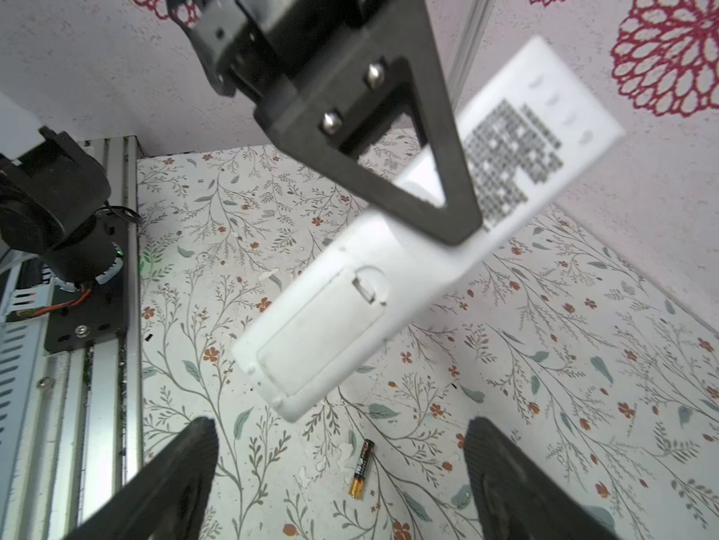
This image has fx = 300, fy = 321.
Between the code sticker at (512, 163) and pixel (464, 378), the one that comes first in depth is the code sticker at (512, 163).
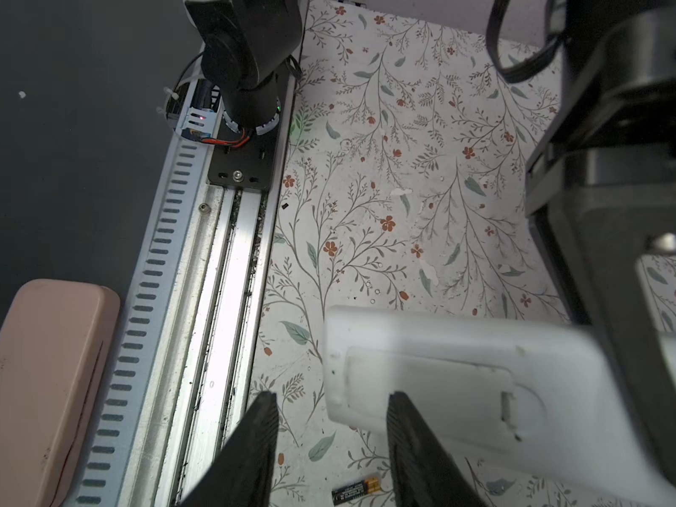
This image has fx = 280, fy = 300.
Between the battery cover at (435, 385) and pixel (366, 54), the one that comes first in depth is the battery cover at (435, 385).
